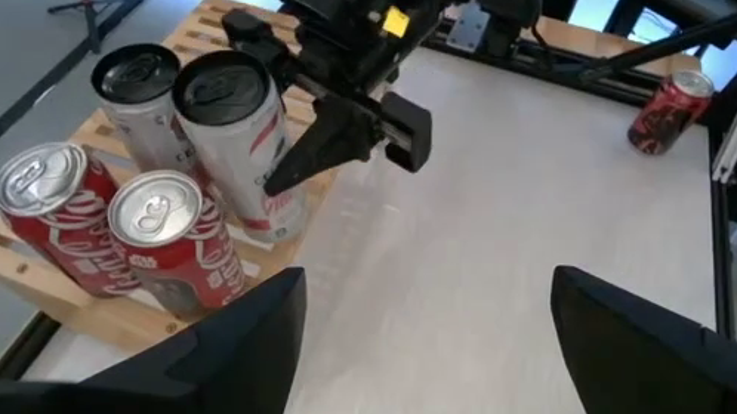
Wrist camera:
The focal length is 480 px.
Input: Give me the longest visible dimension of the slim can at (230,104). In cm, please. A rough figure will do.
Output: Approx. 15 cm
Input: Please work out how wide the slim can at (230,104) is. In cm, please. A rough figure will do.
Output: Approx. 6 cm
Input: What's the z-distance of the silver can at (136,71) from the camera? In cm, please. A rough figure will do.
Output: Approx. 30 cm
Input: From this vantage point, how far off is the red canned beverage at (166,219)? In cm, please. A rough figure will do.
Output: Approx. 28 cm
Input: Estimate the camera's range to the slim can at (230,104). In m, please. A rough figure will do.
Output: Approx. 0.29 m
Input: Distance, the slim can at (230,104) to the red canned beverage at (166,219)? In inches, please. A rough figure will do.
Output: Approx. 3 in
